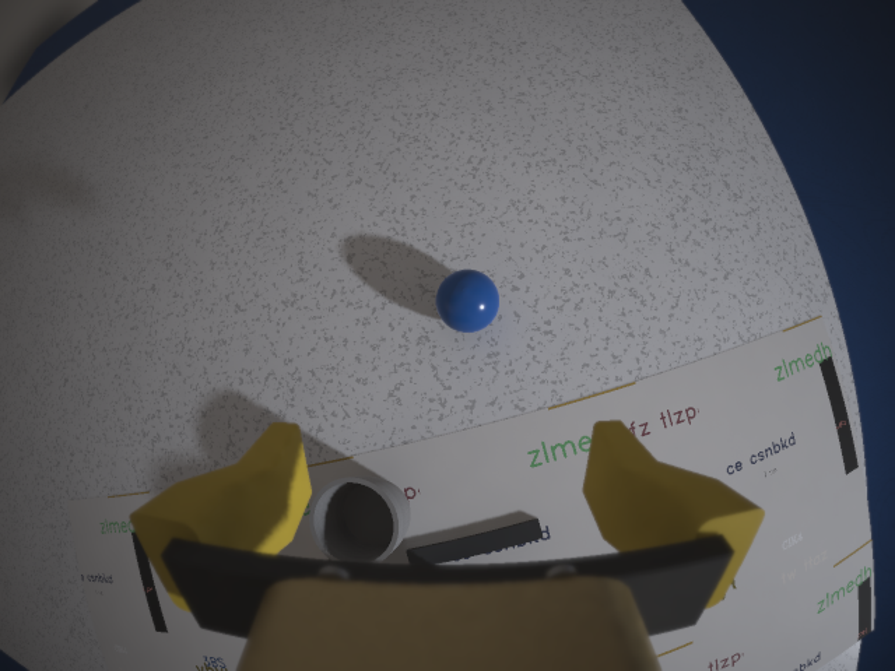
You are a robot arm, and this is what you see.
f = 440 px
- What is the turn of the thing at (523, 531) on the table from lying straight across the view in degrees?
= 15
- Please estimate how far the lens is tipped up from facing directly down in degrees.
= 16
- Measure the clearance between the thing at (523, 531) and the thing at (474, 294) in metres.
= 0.118
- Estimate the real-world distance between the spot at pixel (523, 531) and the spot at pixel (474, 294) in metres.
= 0.142
